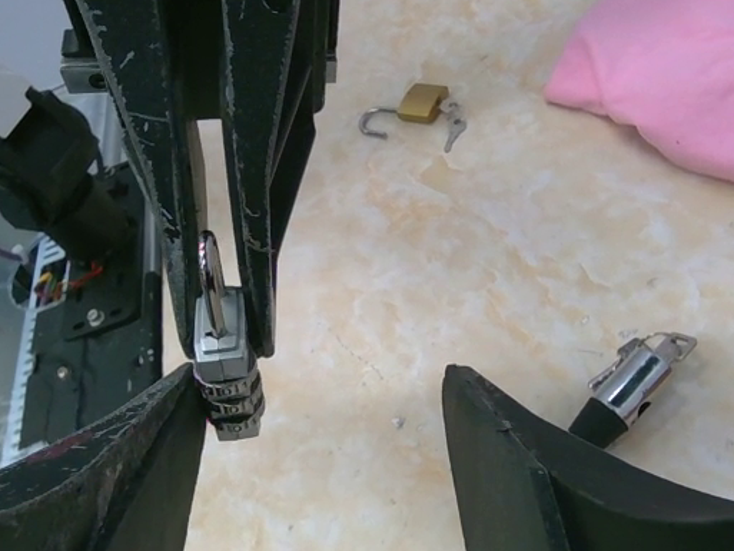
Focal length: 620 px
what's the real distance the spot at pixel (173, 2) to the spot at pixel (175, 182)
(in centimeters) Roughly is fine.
roughly 4 centimeters
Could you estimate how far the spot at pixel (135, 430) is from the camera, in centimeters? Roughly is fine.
That's 10 centimeters.
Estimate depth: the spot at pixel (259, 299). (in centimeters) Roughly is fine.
14 centimeters or so.
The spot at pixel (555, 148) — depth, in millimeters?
It's 465 millimeters away.
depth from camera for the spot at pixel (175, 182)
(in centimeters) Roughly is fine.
It's about 13 centimeters away.
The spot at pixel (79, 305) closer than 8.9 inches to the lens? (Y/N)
N
